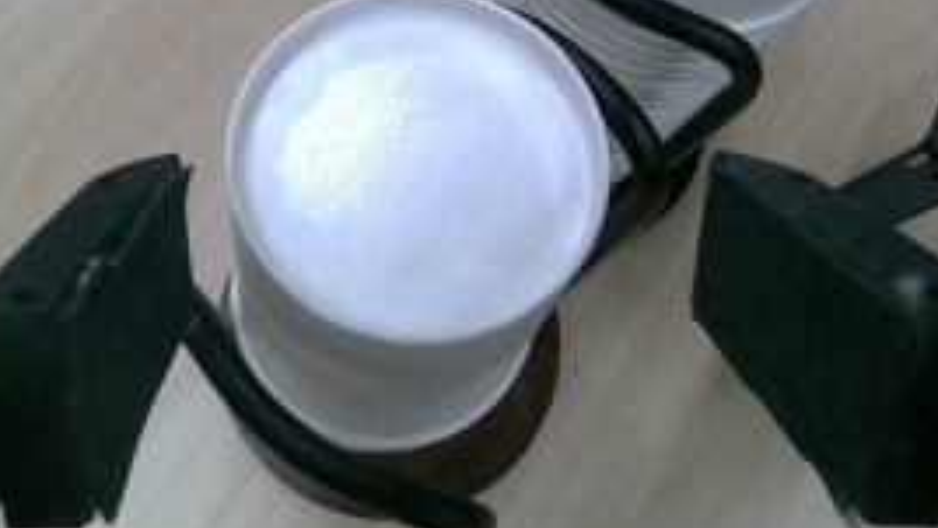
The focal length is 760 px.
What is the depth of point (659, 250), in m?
0.264
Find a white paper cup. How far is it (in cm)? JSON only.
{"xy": [418, 148], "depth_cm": 11.5}
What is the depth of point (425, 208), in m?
0.112
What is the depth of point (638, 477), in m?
0.235
